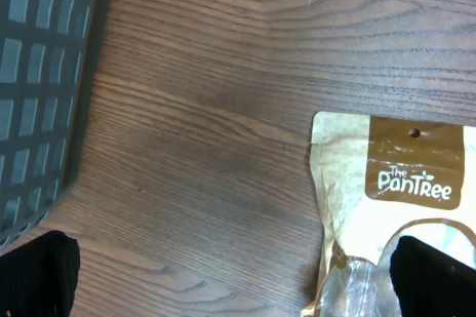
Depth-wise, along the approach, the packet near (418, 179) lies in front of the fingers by 13.6 cm.
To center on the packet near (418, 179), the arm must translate right.
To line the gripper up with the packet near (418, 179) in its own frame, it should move 13.9 cm right and 6.7 cm down.
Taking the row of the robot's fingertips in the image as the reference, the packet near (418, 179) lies above it.
